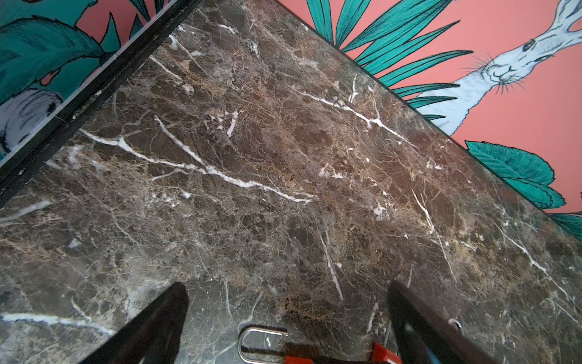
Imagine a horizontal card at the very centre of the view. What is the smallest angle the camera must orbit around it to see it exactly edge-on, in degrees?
Roughly 64°
